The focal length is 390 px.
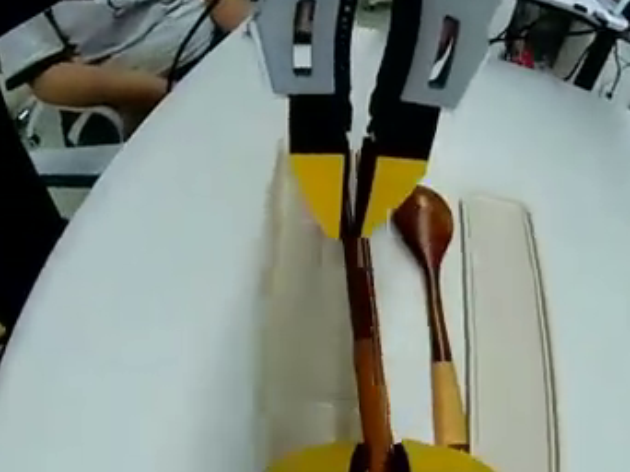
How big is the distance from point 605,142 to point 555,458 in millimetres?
340

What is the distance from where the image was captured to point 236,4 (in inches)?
26.44

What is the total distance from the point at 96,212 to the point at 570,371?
34.0 centimetres

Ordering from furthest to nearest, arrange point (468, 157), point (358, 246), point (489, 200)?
point (468, 157)
point (489, 200)
point (358, 246)

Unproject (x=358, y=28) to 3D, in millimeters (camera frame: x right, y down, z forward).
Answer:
(44, -262, 438)

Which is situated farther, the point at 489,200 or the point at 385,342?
the point at 489,200

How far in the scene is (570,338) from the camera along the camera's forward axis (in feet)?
0.654

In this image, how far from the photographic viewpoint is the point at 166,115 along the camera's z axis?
32.6cm

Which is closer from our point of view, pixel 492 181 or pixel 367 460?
pixel 367 460

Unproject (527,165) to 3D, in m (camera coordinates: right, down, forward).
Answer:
(0.179, -0.065, 0.294)

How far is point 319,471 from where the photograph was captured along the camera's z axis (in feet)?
0.268

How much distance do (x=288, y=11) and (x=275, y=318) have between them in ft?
0.507

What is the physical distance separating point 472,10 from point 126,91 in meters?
0.544

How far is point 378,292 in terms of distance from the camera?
22.1 cm

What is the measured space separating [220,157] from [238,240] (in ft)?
0.268

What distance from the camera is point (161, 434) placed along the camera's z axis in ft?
0.562

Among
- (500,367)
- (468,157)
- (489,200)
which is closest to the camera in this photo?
(500,367)

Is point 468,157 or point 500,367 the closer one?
point 500,367

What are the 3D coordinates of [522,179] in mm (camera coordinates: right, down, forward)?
(167, -49, 282)

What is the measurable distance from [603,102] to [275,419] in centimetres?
52.1

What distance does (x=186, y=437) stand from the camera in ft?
0.561

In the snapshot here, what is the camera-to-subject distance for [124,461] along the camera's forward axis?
0.527 feet

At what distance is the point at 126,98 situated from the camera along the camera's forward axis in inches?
20.20
